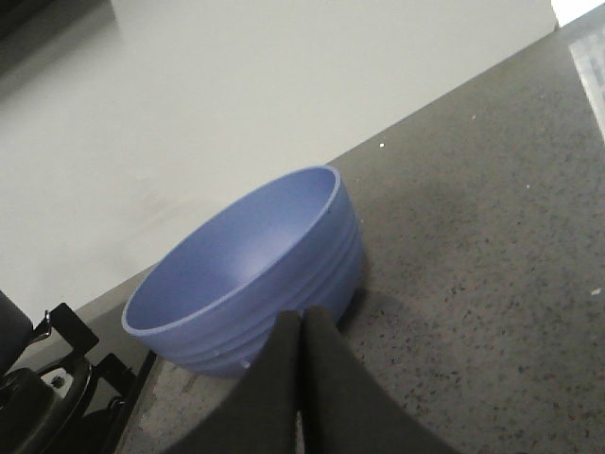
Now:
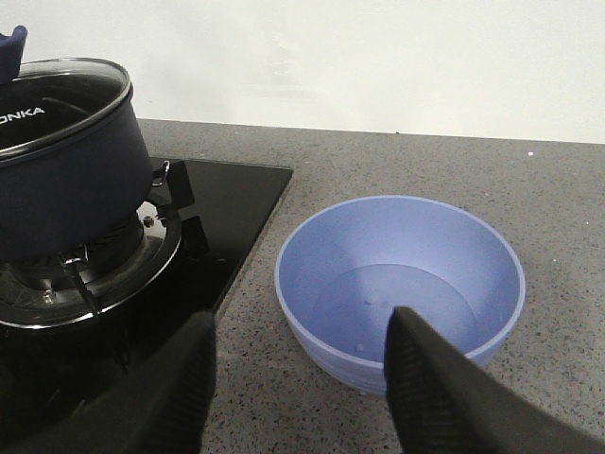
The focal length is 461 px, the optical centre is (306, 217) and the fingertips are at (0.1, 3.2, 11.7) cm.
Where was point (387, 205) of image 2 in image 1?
[230, 218]
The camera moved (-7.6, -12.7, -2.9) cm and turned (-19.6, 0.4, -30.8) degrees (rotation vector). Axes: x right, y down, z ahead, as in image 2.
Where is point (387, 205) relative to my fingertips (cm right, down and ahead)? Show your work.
Same point in image 1: (230, 218)
Lens distortion: small
Corrected for the turn = (230, 218) rotated by (19.6, -0.4, 30.8) degrees = (276, 17)
Shift in y = 17 - 205 = -188 px
Pixels from centre = 17 - 217 = -200 px
Depth = (focal length · move down - pixels from centre · move ahead) / shift = (461 · (-12.7) - (-200) · (-2.9)) / (-188) = (-5854.7 - 580) / (-188) = -6434.7 / (-188) = 34.2 cm
Right of the camera = (x - centre x) · depth / focal length = (387 - 306) · 34.2 / 461 = 6.0 cm
Down from the camera = (y - centre y) · depth / focal length = (205 - 217) · 34.2 / 461 = -0.9 cm
Offset = (right, down, depth) - fingertips = (6.0, -0.9, 34.2) - (0.1, 3.2, 11.7) = (5.9, -4.1, 22.5) cm
Between the fingers? no
